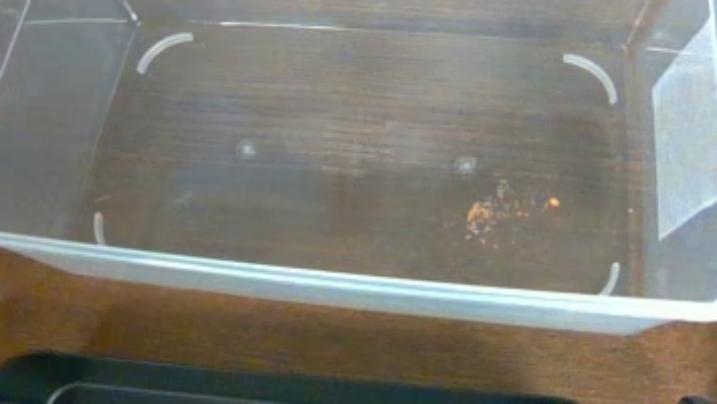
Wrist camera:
Depth reading at the spot at (283, 87)? Answer: I'd say 37.5 centimetres.
Camera-wise, the spot at (289, 120) or the spot at (562, 368), which is closer? Answer: The spot at (562, 368) is closer.
Find the distance between the spot at (699, 392) and the camera. Answer: About 29.3 centimetres from the camera.
Guess how far the spot at (552, 176) is from the lens. Answer: It's 33.8 centimetres away.
Given 20 centimetres, is the spot at (142, 63) nearer the camera than that? Yes or no? Answer: no
please estimate depth for the spot at (358, 108) Answer: 36.5 centimetres.
The spot at (358, 108) and the spot at (283, 87): distance? Answer: Best guess: 4.6 centimetres.
